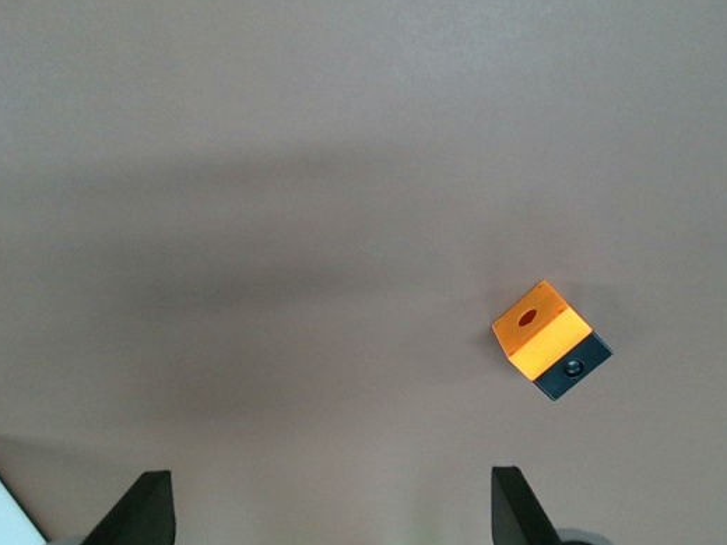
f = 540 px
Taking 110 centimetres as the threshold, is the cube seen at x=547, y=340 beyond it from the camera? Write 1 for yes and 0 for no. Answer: 0
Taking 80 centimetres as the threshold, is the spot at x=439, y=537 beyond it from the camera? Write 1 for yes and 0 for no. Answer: 0
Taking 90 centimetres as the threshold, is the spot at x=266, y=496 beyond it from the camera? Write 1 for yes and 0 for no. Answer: 0
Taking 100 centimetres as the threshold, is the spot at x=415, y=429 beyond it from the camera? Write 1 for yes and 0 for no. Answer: 0
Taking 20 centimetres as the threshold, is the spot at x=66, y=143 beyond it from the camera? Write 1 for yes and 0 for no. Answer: 1
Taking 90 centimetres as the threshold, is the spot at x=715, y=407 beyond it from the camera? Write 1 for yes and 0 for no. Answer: 0
